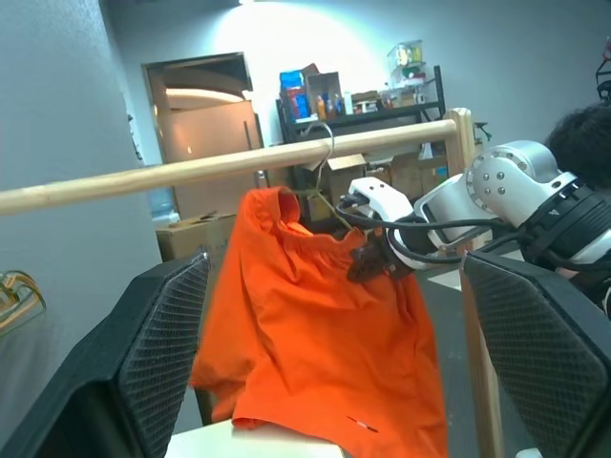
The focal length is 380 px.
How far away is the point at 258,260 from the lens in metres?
0.471

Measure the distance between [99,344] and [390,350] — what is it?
1.379ft

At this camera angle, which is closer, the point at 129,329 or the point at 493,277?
the point at 129,329

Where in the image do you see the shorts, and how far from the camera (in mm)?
[315, 334], 451 mm

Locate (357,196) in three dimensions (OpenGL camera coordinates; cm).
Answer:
(5.8, 3.7, -41.7)

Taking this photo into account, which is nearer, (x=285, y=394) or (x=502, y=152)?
(x=502, y=152)

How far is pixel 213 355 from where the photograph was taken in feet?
1.514

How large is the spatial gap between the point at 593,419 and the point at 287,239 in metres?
0.409

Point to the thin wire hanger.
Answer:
(332,144)

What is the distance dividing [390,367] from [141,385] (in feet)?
1.364

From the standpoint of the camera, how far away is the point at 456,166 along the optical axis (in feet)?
1.718

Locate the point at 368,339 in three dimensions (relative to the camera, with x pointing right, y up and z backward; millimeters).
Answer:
(75, -130, -445)

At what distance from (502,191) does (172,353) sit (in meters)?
0.308

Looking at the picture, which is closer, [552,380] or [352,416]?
[552,380]

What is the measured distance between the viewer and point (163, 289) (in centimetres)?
7.6

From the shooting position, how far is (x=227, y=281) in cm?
47.8

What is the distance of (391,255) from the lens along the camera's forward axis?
14.80 inches

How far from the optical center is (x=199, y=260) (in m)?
0.096

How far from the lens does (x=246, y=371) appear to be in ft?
1.455
